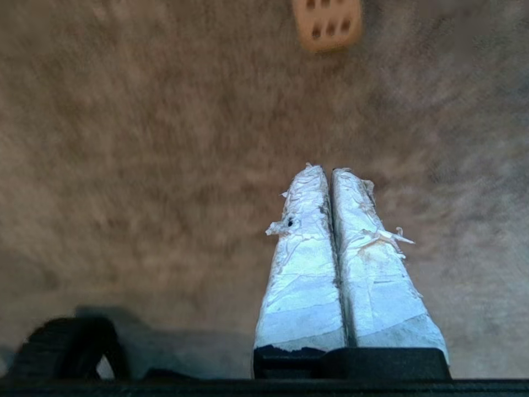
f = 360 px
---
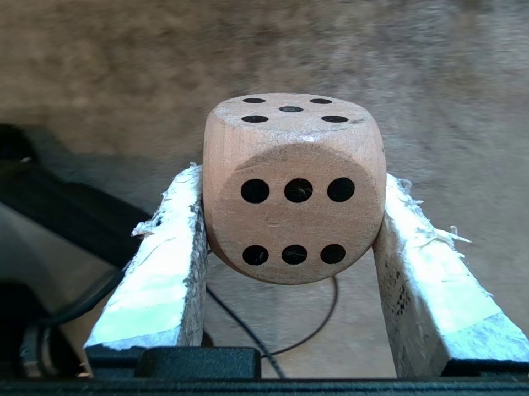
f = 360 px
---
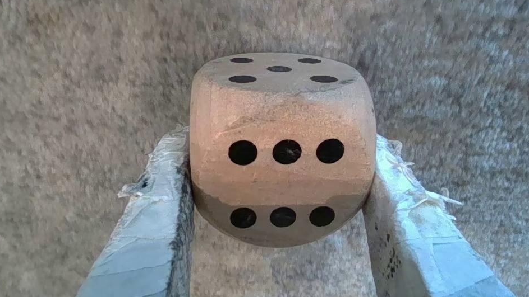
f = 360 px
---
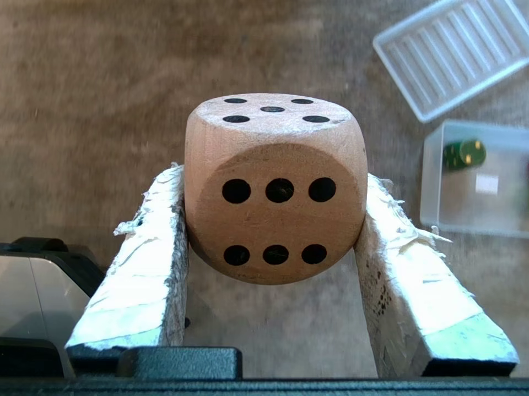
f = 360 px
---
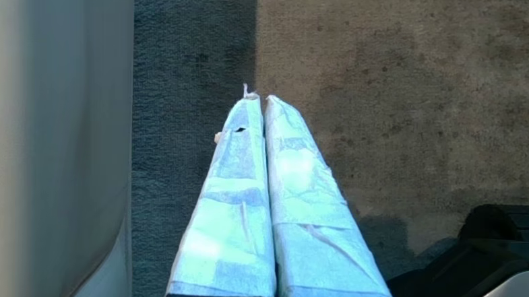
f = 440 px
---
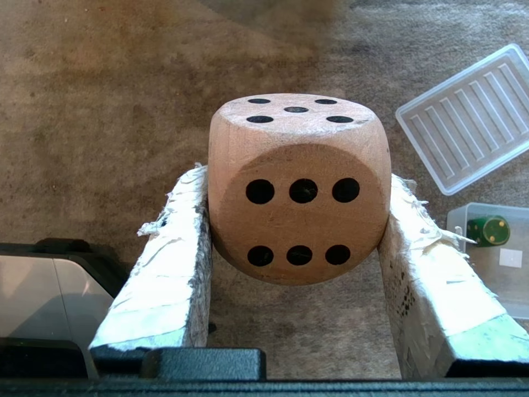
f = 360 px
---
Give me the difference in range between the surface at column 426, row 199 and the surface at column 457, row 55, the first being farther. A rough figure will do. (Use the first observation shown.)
About 0.06 m.
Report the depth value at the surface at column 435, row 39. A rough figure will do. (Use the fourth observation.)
About 0.70 m.
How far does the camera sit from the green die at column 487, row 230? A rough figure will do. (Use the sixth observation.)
About 0.60 m.
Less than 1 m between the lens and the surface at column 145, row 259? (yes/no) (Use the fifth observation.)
Yes.
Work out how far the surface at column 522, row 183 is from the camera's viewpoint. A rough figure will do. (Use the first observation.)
About 0.35 m.
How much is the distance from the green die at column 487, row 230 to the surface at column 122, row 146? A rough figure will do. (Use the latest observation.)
About 0.67 m.
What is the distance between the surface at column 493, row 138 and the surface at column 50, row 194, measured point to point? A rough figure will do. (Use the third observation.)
About 0.20 m.
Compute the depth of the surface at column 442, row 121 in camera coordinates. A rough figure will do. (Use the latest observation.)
About 0.66 m.
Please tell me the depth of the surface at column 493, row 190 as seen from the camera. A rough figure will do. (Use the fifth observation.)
About 0.63 m.
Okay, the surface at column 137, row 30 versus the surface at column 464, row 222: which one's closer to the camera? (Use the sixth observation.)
The surface at column 464, row 222.
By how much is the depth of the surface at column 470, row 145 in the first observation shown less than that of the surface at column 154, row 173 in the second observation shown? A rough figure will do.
0.22 m.
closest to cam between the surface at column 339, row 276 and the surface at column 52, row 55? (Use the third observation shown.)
The surface at column 52, row 55.
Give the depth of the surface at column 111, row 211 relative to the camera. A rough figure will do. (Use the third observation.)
About 0.17 m.
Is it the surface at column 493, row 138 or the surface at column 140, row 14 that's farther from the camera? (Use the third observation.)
The surface at column 493, row 138.
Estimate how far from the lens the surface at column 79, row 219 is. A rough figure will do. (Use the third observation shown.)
About 0.17 m.
